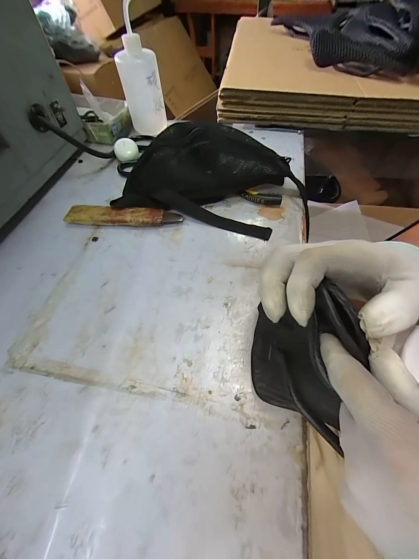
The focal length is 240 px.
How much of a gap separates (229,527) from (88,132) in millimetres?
681

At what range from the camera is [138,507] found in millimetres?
208

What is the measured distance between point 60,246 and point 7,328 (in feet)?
0.45

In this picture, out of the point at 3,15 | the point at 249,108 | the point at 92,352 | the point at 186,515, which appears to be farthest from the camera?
the point at 249,108

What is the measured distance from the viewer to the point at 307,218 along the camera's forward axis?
1.305ft

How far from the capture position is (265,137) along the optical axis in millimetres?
535

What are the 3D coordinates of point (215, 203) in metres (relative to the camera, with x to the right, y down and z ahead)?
(0.011, -0.133, 0.418)

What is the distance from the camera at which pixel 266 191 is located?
0.44 meters

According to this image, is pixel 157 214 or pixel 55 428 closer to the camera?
pixel 55 428

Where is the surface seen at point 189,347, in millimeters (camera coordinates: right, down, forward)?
(-23, 80, 284)

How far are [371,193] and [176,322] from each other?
1147 mm

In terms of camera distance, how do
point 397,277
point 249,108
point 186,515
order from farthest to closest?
1. point 249,108
2. point 186,515
3. point 397,277

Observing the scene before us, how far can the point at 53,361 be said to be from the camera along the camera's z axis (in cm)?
28.0

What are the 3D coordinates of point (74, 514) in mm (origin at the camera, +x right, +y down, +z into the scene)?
(-114, 200, 208)

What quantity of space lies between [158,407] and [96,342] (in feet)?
0.35

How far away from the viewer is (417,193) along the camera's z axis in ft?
3.47

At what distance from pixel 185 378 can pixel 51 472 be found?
14.2 cm

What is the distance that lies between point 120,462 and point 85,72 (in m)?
2.12

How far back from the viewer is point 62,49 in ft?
5.20

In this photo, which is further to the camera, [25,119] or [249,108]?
[249,108]

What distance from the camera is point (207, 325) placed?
297 millimetres

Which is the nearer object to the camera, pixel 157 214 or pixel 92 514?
pixel 92 514

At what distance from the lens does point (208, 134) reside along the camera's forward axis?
1.241 feet
